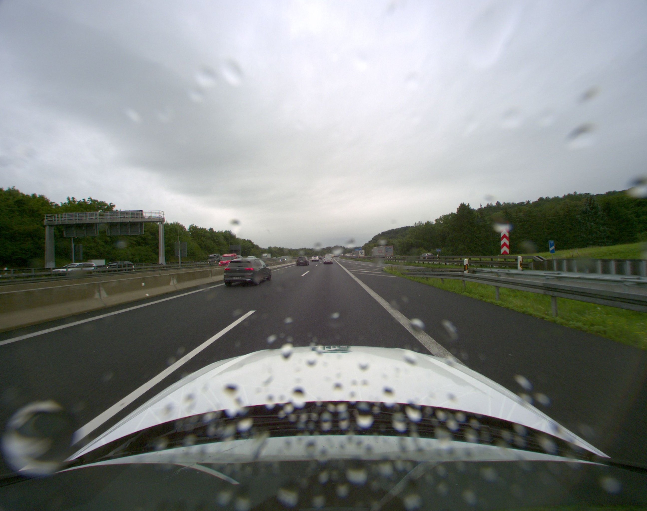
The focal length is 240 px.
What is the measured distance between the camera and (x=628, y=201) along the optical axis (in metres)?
78.8

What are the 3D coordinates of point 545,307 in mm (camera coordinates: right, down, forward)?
(5717, 1396, 6373)

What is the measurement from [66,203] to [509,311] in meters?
73.4

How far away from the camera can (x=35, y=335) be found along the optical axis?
15.8 ft

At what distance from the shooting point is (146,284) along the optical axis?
948cm

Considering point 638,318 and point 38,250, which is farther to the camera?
point 38,250

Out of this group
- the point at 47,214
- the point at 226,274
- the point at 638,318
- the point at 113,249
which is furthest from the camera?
the point at 113,249

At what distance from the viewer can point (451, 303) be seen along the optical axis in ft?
24.5

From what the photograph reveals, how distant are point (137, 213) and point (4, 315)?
37471 millimetres

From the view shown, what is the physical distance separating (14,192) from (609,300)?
6525cm

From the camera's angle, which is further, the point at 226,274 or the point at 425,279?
the point at 425,279

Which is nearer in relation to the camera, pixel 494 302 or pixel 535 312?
pixel 535 312

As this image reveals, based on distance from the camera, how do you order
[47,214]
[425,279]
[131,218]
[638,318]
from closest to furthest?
[638,318] < [425,279] < [131,218] < [47,214]

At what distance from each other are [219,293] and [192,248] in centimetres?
7798

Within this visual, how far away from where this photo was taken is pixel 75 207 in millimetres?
47321

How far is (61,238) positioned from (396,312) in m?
60.8

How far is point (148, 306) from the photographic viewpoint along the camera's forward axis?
758 cm

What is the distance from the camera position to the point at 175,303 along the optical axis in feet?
26.5

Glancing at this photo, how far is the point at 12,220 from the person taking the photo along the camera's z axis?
35.7 m

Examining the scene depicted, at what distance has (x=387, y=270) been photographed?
2251 cm

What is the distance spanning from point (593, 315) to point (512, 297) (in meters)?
3.01

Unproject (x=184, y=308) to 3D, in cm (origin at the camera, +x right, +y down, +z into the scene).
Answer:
(-428, 161, 724)

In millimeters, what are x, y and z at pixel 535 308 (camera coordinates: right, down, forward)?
(5648, 1457, 6578)
